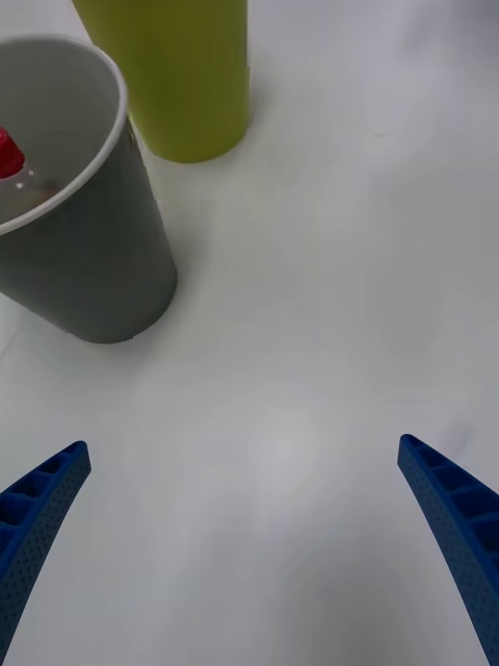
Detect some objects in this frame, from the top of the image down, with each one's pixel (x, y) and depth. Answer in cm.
1. green cup: [183, 63]; 43.0 cm
2. gray cup: [94, 260]; 32.4 cm

